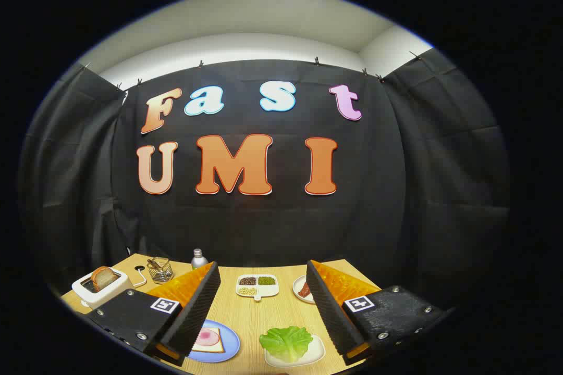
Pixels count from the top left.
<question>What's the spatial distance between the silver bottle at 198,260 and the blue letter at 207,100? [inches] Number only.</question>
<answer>34.8</answer>
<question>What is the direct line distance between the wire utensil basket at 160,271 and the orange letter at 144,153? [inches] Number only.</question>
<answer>29.7</answer>
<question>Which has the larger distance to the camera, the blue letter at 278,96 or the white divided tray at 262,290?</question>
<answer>blue letter</answer>
